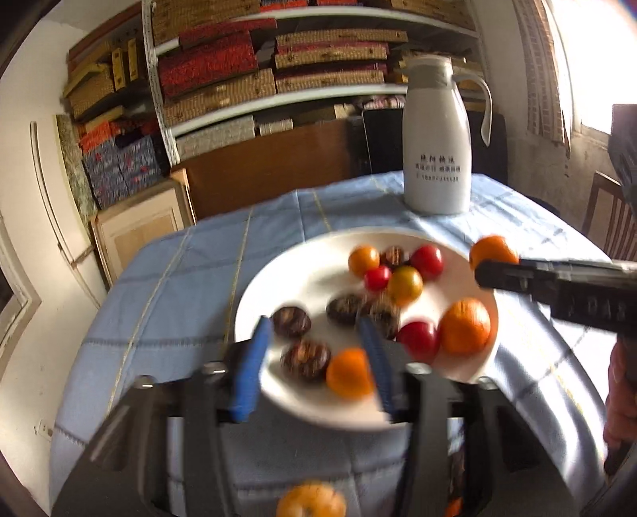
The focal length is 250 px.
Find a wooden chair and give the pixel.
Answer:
(612, 224)

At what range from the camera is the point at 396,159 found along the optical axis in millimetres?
1078

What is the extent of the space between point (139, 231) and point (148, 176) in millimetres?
302

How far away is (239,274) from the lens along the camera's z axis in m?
0.355

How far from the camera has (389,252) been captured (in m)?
0.288

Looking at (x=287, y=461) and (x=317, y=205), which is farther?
(x=317, y=205)

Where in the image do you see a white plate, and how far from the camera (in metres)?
(278, 286), 0.282 metres

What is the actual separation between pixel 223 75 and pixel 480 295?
1129 mm

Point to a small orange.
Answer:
(350,372)

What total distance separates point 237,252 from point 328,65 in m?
1.053

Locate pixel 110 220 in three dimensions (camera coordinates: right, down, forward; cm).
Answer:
(-106.8, -21.9, 93.6)

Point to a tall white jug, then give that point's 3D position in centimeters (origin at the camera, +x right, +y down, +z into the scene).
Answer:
[436,151], at (20.4, -18.7, 34.7)

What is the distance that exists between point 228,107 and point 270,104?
0.193 meters

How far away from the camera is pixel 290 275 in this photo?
0.297m

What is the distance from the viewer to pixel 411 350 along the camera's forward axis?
0.548 feet

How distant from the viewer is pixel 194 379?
0.064 meters

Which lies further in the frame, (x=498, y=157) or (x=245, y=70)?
(x=498, y=157)

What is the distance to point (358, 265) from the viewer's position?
0.892ft

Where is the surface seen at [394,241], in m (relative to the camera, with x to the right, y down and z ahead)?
(0.105, -0.028, 0.312)

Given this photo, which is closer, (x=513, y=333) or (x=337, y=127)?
(x=513, y=333)

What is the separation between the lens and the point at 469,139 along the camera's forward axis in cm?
34.0

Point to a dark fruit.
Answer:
[304,360]
